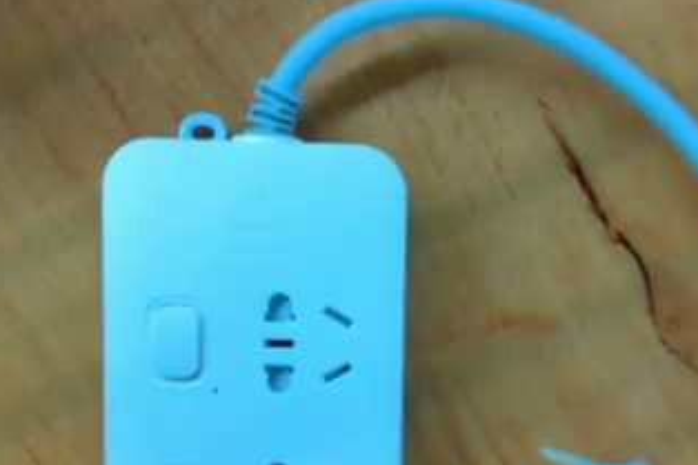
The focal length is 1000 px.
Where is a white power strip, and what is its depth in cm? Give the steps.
Location: (252, 221)
Edge pixels: (105, 387), (401, 387)
Size in pixels = 401 − 105 = 296 px
Real size ≈ 7.3 cm
Distance = focal length × real size / size in pixels = 1000 × 7.3 / 296 = 24.7 cm
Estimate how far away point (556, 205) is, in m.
0.271
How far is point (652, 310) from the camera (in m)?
0.273
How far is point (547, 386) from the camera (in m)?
0.276
